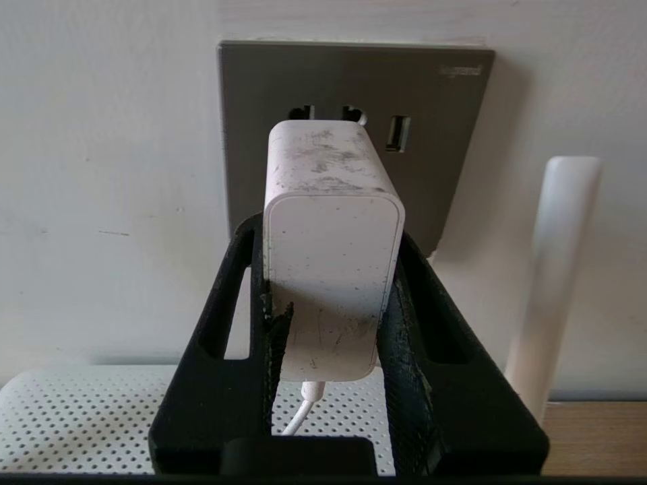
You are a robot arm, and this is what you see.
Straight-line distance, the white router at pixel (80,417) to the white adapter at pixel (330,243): 0.16 meters.
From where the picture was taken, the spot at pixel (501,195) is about 0.19 meters away.
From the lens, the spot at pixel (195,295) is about 0.20 meters away.
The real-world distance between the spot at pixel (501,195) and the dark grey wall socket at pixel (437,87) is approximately 0.06 meters.
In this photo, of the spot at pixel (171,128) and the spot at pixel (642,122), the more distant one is the spot at pixel (642,122).
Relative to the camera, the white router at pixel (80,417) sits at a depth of 0.19 meters.
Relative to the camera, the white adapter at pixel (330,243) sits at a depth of 0.10 meters.
